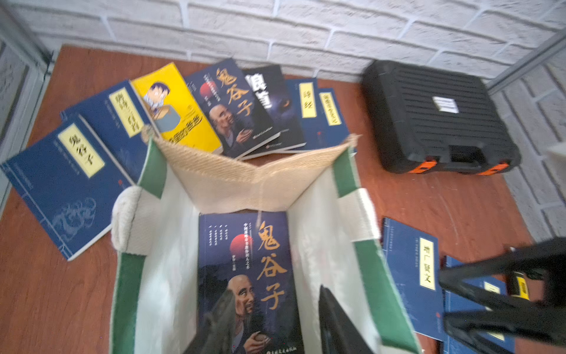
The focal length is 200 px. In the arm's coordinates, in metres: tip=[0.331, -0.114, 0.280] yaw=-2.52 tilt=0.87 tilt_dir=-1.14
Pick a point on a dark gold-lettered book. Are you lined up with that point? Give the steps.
Dark gold-lettered book: at (244, 276)
Spot straight below the gripper: (246, 274)
Offset right in the image ≈ -0.001 m
Offset up in the image ≈ -0.002 m
Image right, in the arm's axes = (cos(yaw), sin(yaw)) = (cos(-2.52), sin(-2.52)) = (-0.813, -0.582)
Image up, in the arm's axes = (-sin(yaw), cos(yaw)) = (0.582, -0.813)
Move = offset right × image right + offset up × image up = -0.001 × (-0.813, -0.582) + (-0.002) × (0.582, -0.813) = (0.000, 0.002) m
New position = tip + move = (0.331, -0.114) + (0.000, 0.002) = (0.331, -0.112) m
Length of the move = √(0.000² + 0.002²) = 0.002 m
Lined up (within 0.02 m)? 0.002 < 0.02, so yes
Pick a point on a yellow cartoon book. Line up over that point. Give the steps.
Yellow cartoon book: at (174, 110)
Spot straight below the gripper: (246, 274)
Offset right in the image ≈ -0.153 m
Offset up in the image ≈ 0.273 m
Image right, in the arm's axes = (cos(yaw), sin(yaw)) = (cos(-2.52), sin(-2.52)) = (-0.813, -0.582)
Image up, in the arm's axes = (-sin(yaw), cos(yaw)) = (0.582, -0.813)
Move = offset right × image right + offset up × image up = -0.153 × (-0.813, -0.582) + 0.273 × (0.582, -0.813) = (0.283, -0.133) m
New position = tip + move = (0.331, -0.114) + (0.283, -0.133) = (0.614, -0.247) m
Length of the move = √(0.283² + (-0.133)²) = 0.313 m
Lined up before the move (within 0.02 m)? 0.313 ≥ 0.02, so no
